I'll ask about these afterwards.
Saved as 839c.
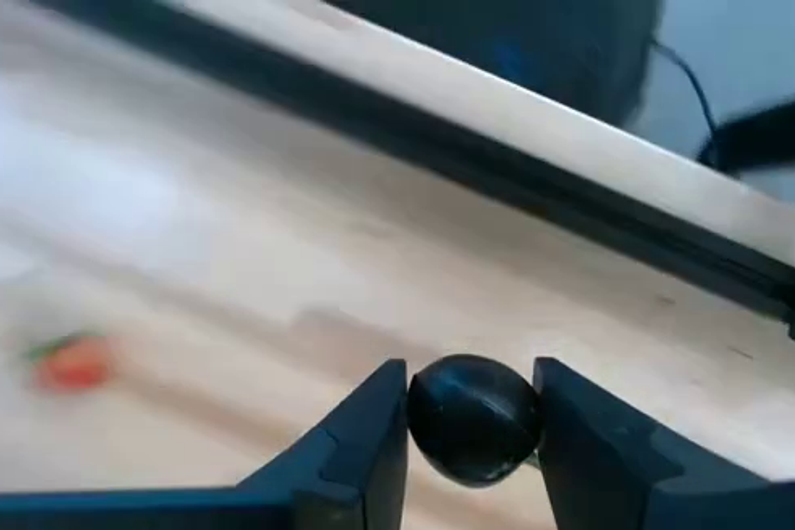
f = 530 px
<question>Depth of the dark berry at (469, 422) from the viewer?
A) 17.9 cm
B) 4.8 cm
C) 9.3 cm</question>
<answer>C) 9.3 cm</answer>
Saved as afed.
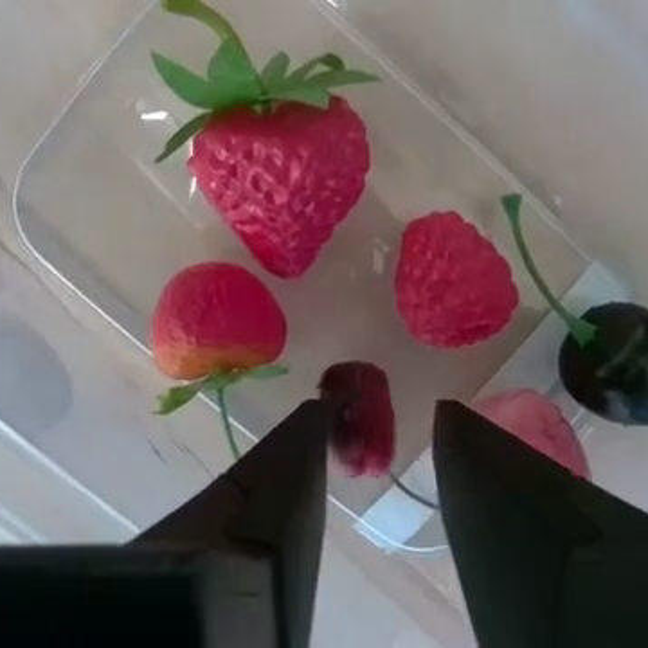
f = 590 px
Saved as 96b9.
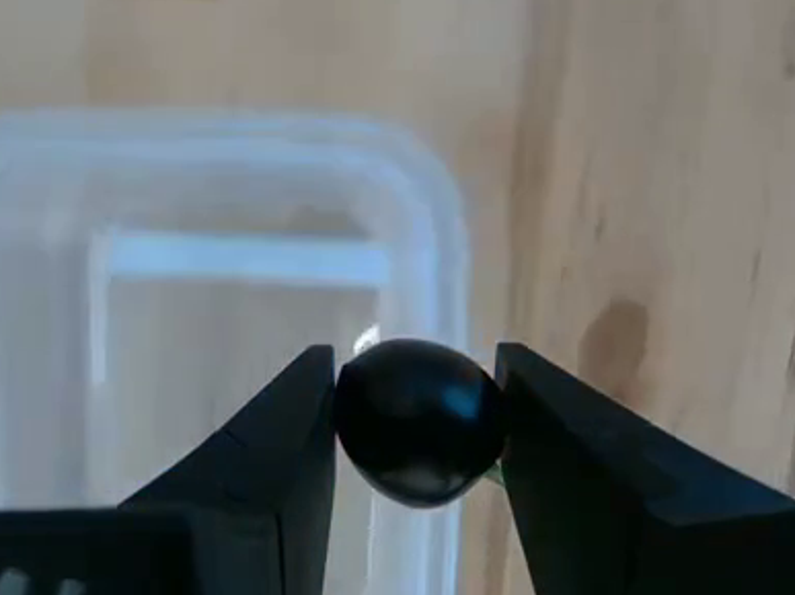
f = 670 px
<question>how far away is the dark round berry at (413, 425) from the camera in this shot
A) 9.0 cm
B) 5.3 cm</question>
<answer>A) 9.0 cm</answer>
